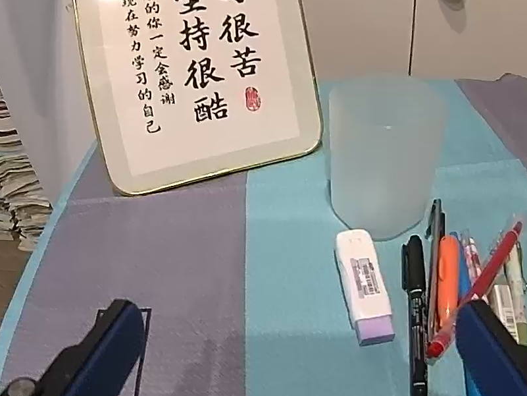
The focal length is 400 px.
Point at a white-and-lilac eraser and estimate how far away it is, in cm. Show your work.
Location: (363, 286)
Edge pixels: (343, 291), (384, 282)
Size in the image = √((384 − 343)² + (291 − 282)²) = 42 px
Physical size ≈ 2.5 cm
Depth = focal length × physical size / size in the image = 400 × 2.5 / 42 = 23.8 cm
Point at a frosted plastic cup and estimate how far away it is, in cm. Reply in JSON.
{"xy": [385, 151], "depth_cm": 23.5}
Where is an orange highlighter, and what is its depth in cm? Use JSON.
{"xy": [446, 282], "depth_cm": 23.8}
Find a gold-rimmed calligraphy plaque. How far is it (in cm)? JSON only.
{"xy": [198, 45], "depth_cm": 31.1}
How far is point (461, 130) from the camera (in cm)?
39.2
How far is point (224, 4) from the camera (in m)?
0.309
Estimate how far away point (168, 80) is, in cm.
31.1
